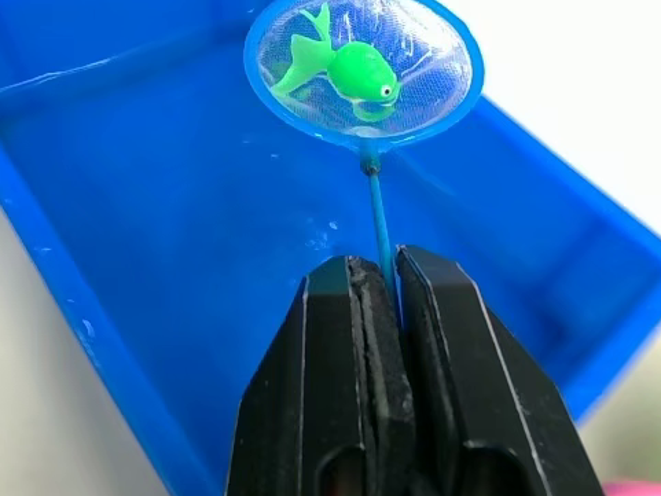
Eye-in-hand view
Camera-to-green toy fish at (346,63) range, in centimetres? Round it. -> Maybe 16 centimeters.
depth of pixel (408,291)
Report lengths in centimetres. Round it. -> 8 centimeters.
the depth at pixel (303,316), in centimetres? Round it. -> I'd say 7 centimeters.
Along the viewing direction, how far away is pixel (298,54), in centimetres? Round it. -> Roughly 16 centimeters from the viewpoint.
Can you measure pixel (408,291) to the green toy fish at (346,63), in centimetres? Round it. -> Somewhere around 10 centimeters.
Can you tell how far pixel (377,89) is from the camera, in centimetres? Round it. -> Approximately 16 centimeters.
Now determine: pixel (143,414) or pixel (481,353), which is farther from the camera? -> That would be pixel (143,414).
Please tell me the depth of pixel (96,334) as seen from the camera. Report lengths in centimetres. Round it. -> Maybe 16 centimeters.
